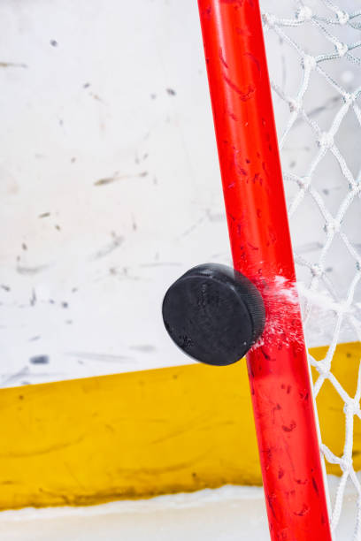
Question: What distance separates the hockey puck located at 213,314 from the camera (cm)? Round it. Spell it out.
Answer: Sixty-two centimetres

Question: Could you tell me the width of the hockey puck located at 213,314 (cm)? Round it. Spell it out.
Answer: Eight centimetres

